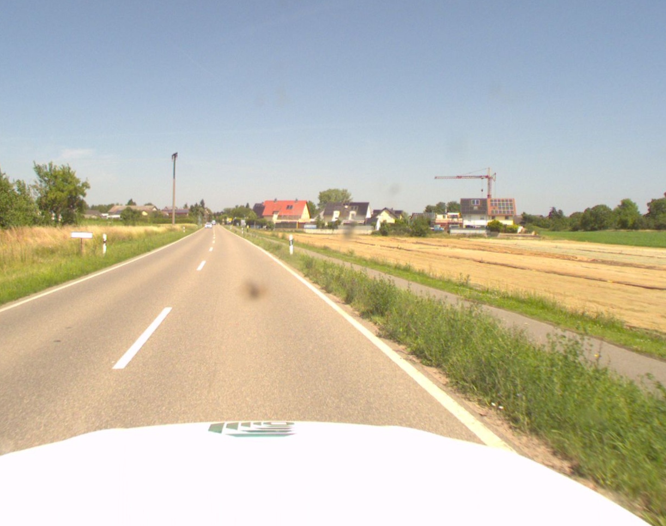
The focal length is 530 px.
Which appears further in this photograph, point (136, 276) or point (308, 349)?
point (136, 276)

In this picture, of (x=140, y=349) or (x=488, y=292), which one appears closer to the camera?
(x=140, y=349)

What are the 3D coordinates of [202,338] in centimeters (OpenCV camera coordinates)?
(-180, 99, 693)

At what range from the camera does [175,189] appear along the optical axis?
7606 centimetres

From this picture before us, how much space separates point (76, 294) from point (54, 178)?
32.9m

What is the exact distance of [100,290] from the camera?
37.5 feet

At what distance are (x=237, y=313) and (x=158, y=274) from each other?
24.5 ft

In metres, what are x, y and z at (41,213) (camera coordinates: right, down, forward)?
(-22.50, -3.63, 37.05)

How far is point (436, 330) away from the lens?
6.68 meters

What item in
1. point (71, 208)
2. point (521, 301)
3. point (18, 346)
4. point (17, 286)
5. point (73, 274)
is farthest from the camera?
point (71, 208)

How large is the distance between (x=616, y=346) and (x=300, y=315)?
550 cm

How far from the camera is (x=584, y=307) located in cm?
1674

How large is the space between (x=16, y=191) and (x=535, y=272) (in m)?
34.1

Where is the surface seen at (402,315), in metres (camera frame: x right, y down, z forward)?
(0.83, 0.68, 7.40)

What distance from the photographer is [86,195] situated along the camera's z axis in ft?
121

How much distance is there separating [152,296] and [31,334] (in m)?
3.96

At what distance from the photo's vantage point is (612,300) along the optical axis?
61.9 feet

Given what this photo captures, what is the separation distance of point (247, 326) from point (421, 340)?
8.70 ft

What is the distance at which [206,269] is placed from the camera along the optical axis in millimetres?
17083

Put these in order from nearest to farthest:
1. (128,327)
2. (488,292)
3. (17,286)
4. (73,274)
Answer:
1. (128,327)
2. (17,286)
3. (73,274)
4. (488,292)

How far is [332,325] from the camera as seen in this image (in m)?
8.01

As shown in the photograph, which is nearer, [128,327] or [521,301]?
[128,327]

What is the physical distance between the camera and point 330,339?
23.3 feet
